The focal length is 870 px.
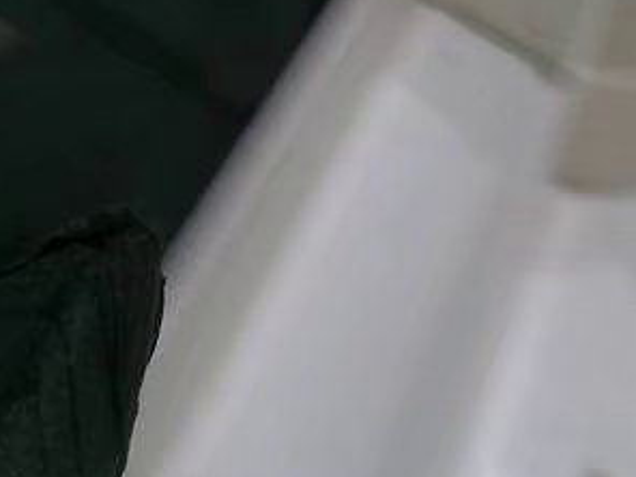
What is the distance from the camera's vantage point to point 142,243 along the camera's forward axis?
100 millimetres

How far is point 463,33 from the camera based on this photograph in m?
0.283

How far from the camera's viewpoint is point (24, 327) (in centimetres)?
7.7

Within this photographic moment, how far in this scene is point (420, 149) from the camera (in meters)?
0.257

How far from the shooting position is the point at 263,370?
217mm

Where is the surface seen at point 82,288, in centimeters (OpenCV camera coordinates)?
(-2.2, 0.5, 8.3)

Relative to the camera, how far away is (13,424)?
0.069 metres

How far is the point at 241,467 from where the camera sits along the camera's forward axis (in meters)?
0.202

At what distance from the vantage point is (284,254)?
237mm

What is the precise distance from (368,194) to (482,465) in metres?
0.087

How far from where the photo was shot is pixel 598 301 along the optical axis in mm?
215

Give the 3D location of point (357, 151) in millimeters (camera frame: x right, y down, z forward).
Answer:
(13, -26, 261)

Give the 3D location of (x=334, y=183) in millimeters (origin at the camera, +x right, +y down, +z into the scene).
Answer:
(5, -16, 254)
